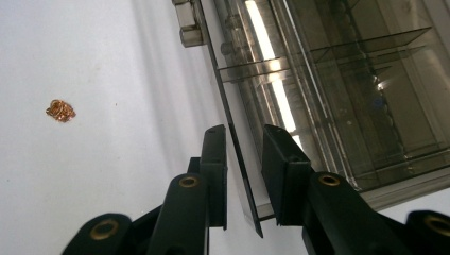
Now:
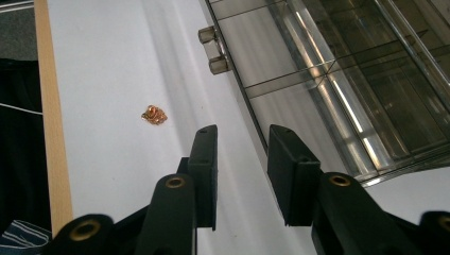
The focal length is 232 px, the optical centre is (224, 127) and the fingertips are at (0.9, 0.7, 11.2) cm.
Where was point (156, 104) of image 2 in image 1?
[64, 98]
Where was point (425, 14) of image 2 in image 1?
[383, 13]
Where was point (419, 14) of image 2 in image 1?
[379, 13]
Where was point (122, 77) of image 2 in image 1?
[26, 63]
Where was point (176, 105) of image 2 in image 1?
[88, 100]
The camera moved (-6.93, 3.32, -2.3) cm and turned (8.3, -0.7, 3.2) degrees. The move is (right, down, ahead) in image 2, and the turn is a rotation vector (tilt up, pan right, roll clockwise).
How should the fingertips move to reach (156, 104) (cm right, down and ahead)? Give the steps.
Same point in image 1: (64, 98)
Lens distortion: small
With the camera's turn undone = (64, 98) rotated by (-8.3, 0.7, -3.2) degrees = (68, 141)
Parallax in x = 68 − 156 = -88 px
Pixels from centre = 68 − 224 = -156 px
Depth = (focal length × move right − pixels from centre × move ahead) ÷ parallax = (232 × (-6.93) − (-156) × (-2.3)) ÷ (-88) = (-1607.76 − 358.8) ÷ (-88) = -1966.56 ÷ (-88) = 22.3 cm
Right of the camera = (x − centre x) × depth ÷ focal length = (156 − 224) × 22.3 ÷ 232 = -6.5 cm
Down from the camera = (y − centre y) × depth ÷ focal length = (104 − 127) × 22.3 ÷ 232 = -2.2 cm
From the fingertips = (right, down, depth) − fingertips = (-6.5, -2.2, 22.3) − (0.9, 0.7, 11.2) = (-7.4, -2.9, 11.1) cm
Between the fingers? no
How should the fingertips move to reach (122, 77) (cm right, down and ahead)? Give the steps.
Same point in image 1: (26, 63)
Lens distortion: small
With the camera's turn undone = (26, 63) rotated by (-8.3, 0.7, -3.2) degrees = (33, 109)
Parallax in x = 33 − 122 = -89 px
Pixels from centre = 33 − 224 = -191 px
Depth = (focal length × move right − pixels from centre × move ahead) ÷ parallax = (232 × (-6.93) − (-191) × (-2.3)) ÷ (-89) = (-1607.76 − 439.3) ÷ (-89) = -2047.06 ÷ (-89) = 23.0 cm
Right of the camera = (x − centre x) × depth ÷ focal length = (122 − 224) × 23.0 ÷ 232 = -10.1 cm
Down from the camera = (y − centre y) × depth ÷ focal length = (77 − 127) × 23.0 ÷ 232 = -5.0 cm
From the fingertips = (right, down, depth) − fingertips = (-10.1, -5.0, 23.0) − (0.9, 0.7, 11.2) = (-11.0, -5.7, 11.8) cm
Between the fingers? no
